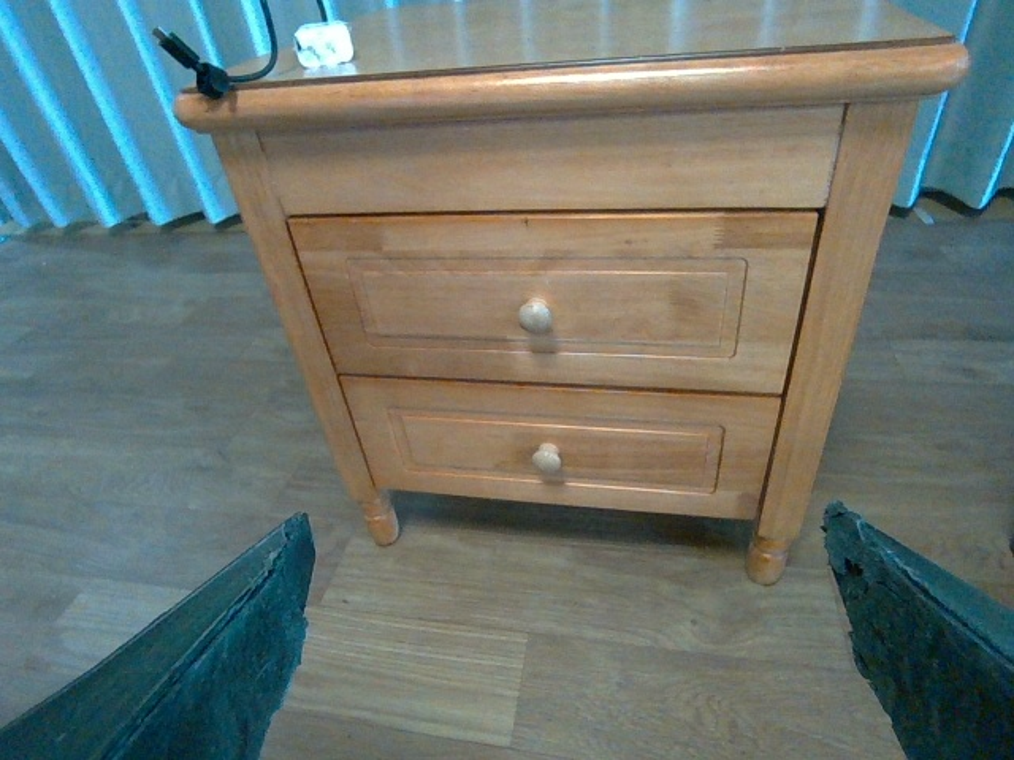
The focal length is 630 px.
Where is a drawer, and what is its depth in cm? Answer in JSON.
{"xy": [582, 447], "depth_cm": 56.4}
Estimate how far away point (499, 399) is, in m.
0.548
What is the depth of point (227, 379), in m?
1.044
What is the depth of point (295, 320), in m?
0.538
